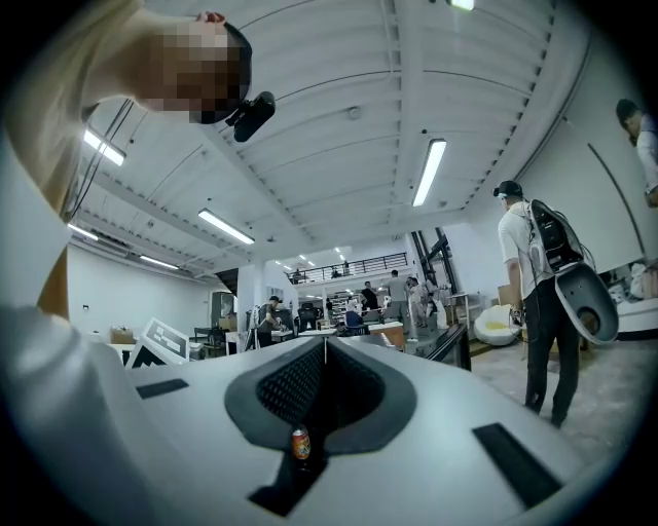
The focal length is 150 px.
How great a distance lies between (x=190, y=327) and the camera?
383.4 cm

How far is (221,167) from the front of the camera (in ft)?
5.135

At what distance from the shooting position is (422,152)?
1.636 m

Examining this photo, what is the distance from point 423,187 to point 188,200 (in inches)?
139.66

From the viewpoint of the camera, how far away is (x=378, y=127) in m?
1.363

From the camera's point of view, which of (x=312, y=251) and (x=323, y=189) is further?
(x=312, y=251)

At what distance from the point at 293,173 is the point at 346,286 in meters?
3.606

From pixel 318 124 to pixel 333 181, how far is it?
86.9 cm

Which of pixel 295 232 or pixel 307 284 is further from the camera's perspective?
pixel 307 284

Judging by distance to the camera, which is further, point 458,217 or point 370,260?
point 370,260

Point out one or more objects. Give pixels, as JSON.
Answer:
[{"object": "can", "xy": [300, 445]}]

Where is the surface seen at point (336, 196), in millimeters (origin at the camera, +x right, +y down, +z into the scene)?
(132, -1049, 2445)

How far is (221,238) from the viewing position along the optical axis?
3177mm

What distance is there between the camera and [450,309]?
3432 mm

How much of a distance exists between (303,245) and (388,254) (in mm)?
2740

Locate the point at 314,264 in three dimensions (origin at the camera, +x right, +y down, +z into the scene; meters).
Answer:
(-0.450, 0.123, 4.775)

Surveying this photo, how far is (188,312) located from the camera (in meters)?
3.902

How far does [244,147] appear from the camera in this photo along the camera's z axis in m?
1.396
